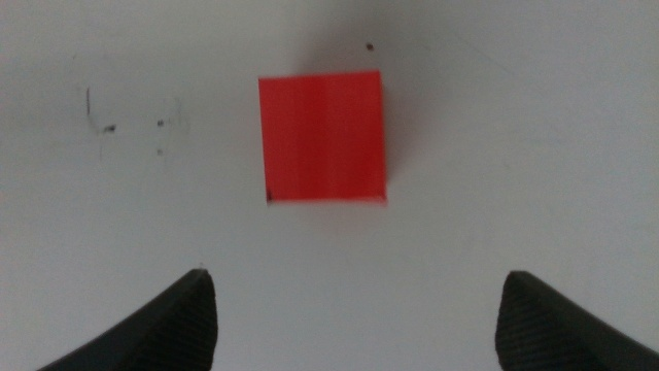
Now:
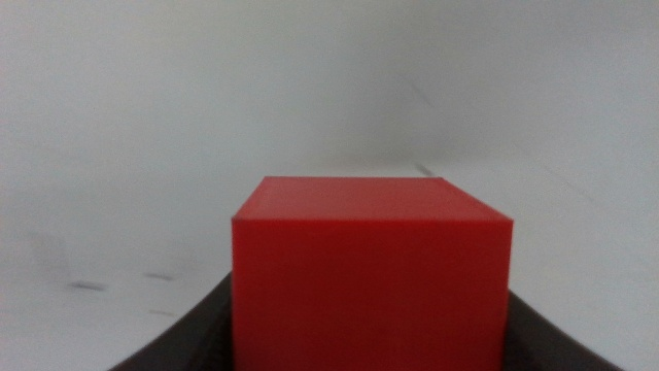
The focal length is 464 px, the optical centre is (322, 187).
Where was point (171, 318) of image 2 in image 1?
[181, 148]
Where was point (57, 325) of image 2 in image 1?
[107, 148]
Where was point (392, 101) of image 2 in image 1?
out of view
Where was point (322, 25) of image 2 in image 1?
out of view
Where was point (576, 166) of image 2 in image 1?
[487, 42]
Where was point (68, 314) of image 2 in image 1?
[115, 141]
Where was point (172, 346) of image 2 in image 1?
on the gripper
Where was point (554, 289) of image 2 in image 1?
[466, 141]
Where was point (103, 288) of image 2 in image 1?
[137, 123]
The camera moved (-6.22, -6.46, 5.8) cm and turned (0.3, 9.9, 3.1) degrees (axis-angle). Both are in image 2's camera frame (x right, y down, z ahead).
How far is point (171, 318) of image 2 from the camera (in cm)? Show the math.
In image 1: (181, 148)
Lens distortion: small
Corrected for the turn = (181, 148) rotated by (-0.3, -9.9, -3.1) degrees = (86, 158)
Shift in y = 158 - 318 = -160 px
Pixels from centre = 158 - 187 = -29 px
Depth = (focal length · move down - pixels from centre · move ahead) / shift = (464 · (-6.46) - (-29) · 5.8) / (-160) = (-2997.44 - (-168.2)) / (-160) = -2829.24 / (-160) = 17.7 cm
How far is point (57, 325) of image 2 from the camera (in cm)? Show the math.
In image 1: (107, 148)
Lens distortion: small
Corrected for the turn = (107, 148) rotated by (-0.3, -9.9, -3.1) degrees = (-2, 162)
Shift in y = 162 - 325 = -163 px
Pixels from centre = 162 - 187 = -25 px
Depth = (focal length · move down - pixels from centre · move ahead) / shift = (464 · (-6.46) - (-25) · 5.8) / (-163) = (-2997.44 - (-145)) / (-163) = -2852.44 / (-163) = 17.5 cm
